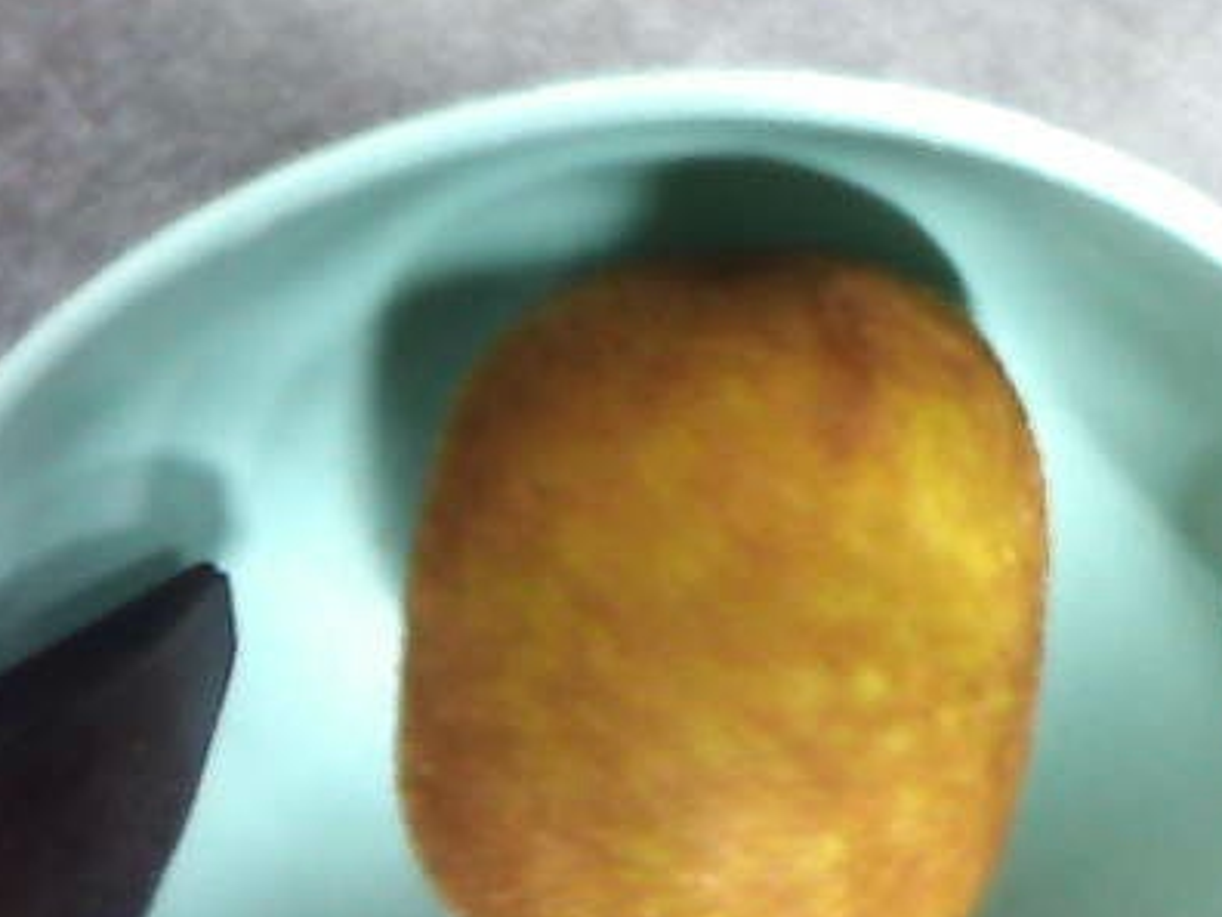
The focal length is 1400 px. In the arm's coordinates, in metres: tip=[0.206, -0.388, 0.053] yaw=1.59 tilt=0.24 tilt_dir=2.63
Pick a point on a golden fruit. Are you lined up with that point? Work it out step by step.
Golden fruit: at (720, 612)
Going straight down, the gripper lands at: (753, 593)
Error right in the image ≈ -0.004 m
Error up in the image ≈ 0.003 m
Image right, in the arm's axes = (cos(yaw), sin(yaw)) = (cos(1.59), sin(1.59)) = (-0.019, 1.000)
Image up, in the arm's axes = (-sin(yaw), cos(yaw)) = (-1.000, -0.019)
Move = error right * image right + error up * image up = -0.004 * (-0.019, 1.000) + 0.003 * (-1.000, -0.019) = (-0.003, -0.004) m
New position = tip + move = (0.206, -0.388) + (-0.003, -0.004) = (0.203, -0.392) m
Length of the move = sqrt((-0.003)^2 + (-0.004)^2) = 0.005 m
Lined up (within 0.02 m)? 0.005 < 0.02, so yes
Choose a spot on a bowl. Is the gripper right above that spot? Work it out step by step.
Bowl: at (1183, 288)
Going straight down, the gripper lands at: (753, 593)
Error right in the image ≈ 0.038 m
Error up in the image ≈ 0.026 m
Image right, in the arm's axes = (cos(yaw), sin(yaw)) = (cos(1.59), sin(1.59)) = (-0.019, 1.000)
Image up, in the arm's axes = (-sin(yaw), cos(yaw)) = (-1.000, -0.019)
Move = error right * image right + error up * image up = 0.038 * (-0.019, 1.000) + 0.026 * (-1.000, -0.019) = (-0.027, 0.038) m
New position = tip + move = (0.206, -0.388) + (-0.027, 0.038) = (0.179, -0.350) m
Length of the move = sqrt((-0.027)^2 + 0.038^2) = 0.047 m
Lined up (within 0.02 m)? 0.047 >= 0.02, so no
